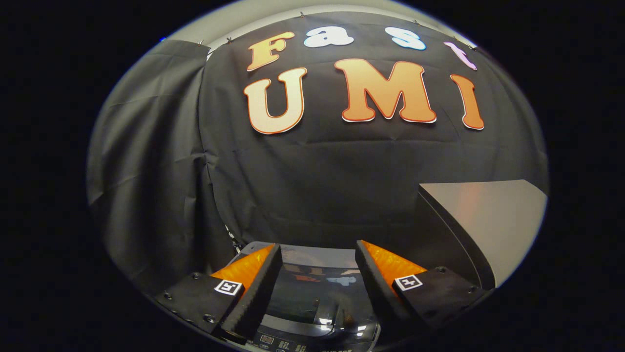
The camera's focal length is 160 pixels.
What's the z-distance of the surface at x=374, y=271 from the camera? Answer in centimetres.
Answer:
The surface at x=374, y=271 is at a depth of 9.1cm.
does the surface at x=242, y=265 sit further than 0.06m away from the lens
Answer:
Yes
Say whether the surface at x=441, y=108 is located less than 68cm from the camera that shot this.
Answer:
Yes
